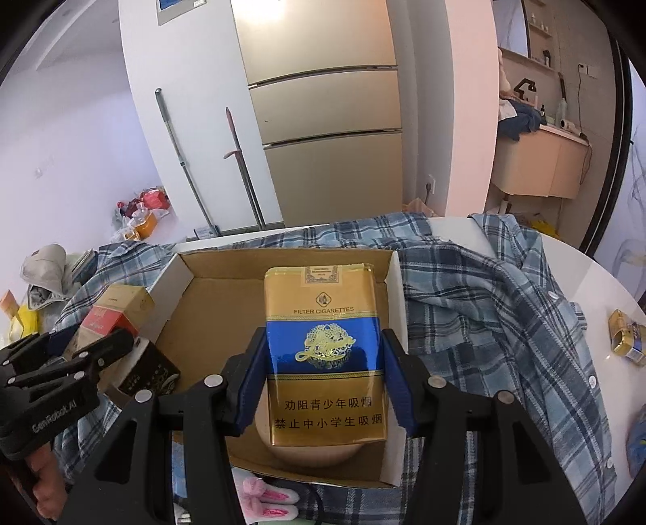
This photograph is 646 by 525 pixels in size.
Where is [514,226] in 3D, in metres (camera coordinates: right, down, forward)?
(0.247, -0.055, 0.245)

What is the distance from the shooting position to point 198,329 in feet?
0.73

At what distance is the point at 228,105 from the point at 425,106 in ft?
3.49

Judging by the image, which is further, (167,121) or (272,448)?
(167,121)

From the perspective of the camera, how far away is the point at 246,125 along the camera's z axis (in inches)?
46.72

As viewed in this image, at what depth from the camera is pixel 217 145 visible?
1.26 meters

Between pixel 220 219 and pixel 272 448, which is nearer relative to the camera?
pixel 272 448

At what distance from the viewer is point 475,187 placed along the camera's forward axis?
3.208 feet

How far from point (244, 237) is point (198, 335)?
6.73 inches

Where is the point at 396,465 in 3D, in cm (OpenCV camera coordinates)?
(3.8, 10.1, 9.3)

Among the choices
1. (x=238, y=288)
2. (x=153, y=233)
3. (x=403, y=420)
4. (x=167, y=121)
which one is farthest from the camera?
(x=153, y=233)

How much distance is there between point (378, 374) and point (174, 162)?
5.654 feet

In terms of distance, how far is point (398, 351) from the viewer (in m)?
0.10

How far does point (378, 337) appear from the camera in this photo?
10.7 centimetres

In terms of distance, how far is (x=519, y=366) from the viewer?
137mm

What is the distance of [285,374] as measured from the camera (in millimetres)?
101

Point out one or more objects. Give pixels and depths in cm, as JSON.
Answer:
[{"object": "blue-and-gold soft cigarette pack", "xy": [323, 347], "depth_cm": 10.5}, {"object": "blue plaid shirt", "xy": [485, 315], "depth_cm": 17.7}]

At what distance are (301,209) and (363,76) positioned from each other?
0.59 m
